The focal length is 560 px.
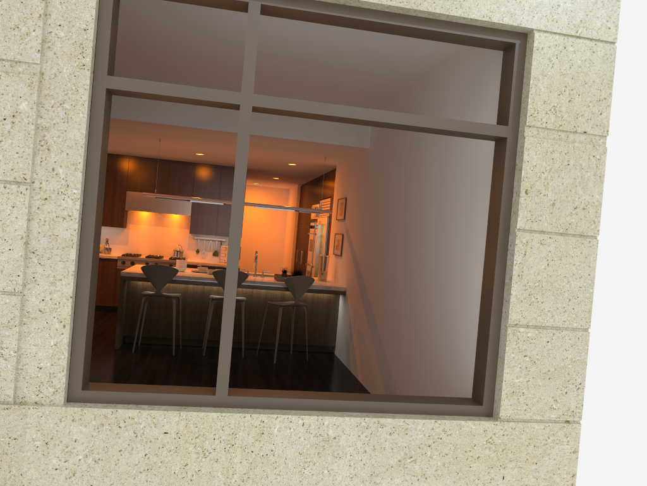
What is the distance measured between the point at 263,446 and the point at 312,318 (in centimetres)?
438

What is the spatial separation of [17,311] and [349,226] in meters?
4.81

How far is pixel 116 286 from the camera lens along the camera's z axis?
9.07m

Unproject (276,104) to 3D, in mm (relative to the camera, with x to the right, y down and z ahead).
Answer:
(-250, -732, 2973)

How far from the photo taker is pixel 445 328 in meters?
3.98

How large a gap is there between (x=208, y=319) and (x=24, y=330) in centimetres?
428

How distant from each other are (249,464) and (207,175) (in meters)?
7.27

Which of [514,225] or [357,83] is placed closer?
[514,225]

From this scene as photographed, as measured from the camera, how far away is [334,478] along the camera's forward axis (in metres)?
2.99

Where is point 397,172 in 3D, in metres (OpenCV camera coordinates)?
(0.71, -0.68, 5.38)

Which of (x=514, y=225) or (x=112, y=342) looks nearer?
(x=514, y=225)

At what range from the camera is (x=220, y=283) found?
6.63 metres

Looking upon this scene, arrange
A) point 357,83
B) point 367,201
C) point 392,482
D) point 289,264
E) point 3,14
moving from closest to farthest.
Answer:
point 3,14
point 392,482
point 357,83
point 367,201
point 289,264

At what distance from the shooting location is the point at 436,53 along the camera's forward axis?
4275 mm

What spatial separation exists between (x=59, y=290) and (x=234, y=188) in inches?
39.3

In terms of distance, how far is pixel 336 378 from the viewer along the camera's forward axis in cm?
611

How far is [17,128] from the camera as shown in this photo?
271cm

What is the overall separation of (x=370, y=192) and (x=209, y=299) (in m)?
2.46

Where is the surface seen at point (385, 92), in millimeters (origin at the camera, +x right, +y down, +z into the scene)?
(615, -1483, 5538)

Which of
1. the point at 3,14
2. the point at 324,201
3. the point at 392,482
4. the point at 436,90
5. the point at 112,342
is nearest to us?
the point at 3,14

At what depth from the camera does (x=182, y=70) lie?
17.6ft

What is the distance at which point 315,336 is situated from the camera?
7315mm

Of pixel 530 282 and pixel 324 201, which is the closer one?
pixel 530 282
